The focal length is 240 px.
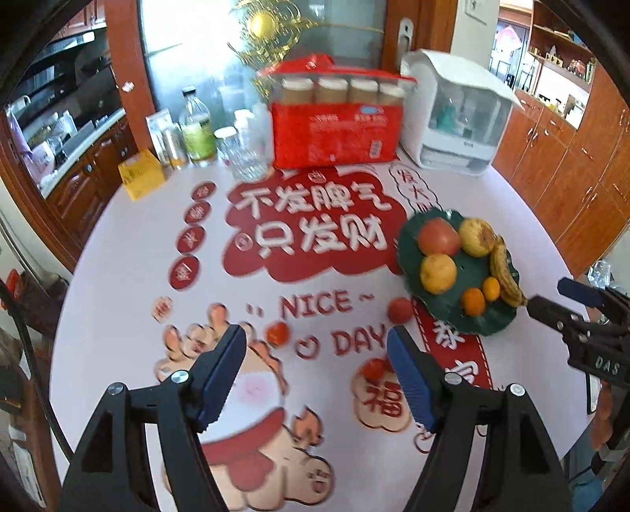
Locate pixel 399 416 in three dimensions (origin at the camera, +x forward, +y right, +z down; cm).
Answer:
(22.7, 9.9, 17.2)

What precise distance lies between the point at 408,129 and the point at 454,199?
0.200m

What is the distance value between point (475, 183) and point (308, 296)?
0.540m

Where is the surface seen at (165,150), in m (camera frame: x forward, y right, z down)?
(0.475, -0.372, -0.293)

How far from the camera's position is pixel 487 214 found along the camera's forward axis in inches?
17.18

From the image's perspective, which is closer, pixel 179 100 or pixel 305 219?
pixel 305 219

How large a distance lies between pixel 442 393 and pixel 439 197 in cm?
48.7

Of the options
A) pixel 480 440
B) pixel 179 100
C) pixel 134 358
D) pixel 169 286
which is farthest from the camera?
pixel 179 100

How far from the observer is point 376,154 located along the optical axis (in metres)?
0.483

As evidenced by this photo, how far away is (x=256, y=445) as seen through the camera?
0.206 metres

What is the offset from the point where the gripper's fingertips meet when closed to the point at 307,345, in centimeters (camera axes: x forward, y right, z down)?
(14.8, -0.7, 5.9)

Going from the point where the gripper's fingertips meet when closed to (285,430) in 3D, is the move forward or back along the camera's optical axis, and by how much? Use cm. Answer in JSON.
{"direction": "forward", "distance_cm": 8.8}

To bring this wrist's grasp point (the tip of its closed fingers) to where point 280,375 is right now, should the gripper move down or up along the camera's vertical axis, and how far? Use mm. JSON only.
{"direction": "down", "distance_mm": 89}

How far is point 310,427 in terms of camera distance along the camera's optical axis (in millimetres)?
222

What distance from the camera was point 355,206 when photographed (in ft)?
1.378

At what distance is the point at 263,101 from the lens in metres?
0.437

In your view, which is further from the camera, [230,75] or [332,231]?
[230,75]

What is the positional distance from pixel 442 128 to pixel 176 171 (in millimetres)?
629

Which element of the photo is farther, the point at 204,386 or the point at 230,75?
the point at 230,75

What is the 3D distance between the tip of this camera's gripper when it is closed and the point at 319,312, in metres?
0.174

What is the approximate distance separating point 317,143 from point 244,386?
428 mm

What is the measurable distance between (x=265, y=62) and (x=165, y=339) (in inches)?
23.77

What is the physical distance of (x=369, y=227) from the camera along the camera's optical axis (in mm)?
391

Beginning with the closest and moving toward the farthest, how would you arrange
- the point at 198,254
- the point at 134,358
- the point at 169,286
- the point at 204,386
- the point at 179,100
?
the point at 204,386, the point at 134,358, the point at 169,286, the point at 198,254, the point at 179,100

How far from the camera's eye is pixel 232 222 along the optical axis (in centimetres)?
39.1

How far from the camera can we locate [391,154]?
497 mm

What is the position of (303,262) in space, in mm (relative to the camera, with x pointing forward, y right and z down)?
(347, -14, -6)
